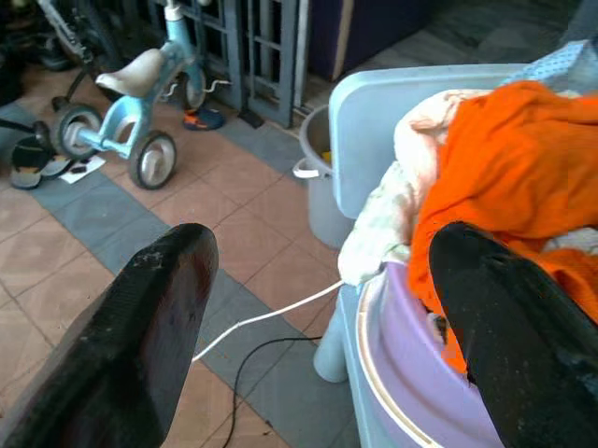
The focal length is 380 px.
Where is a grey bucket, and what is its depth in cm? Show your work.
Position in the image: (331, 226)
Endpoints: (305, 119), (335, 247)
Span in the image = sqrt((335 - 305)**2 + (247 - 119)**2) = 131 px
Physical span ~ 34.0 cm
Distance from the camera = focal length * physical span / span in the image = 380 * 34.0 / 131 = 98.6 cm
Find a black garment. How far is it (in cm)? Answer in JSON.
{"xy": [528, 343], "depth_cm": 6.4}
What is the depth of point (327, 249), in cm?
102.4
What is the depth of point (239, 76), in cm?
126.1
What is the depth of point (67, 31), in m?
1.213
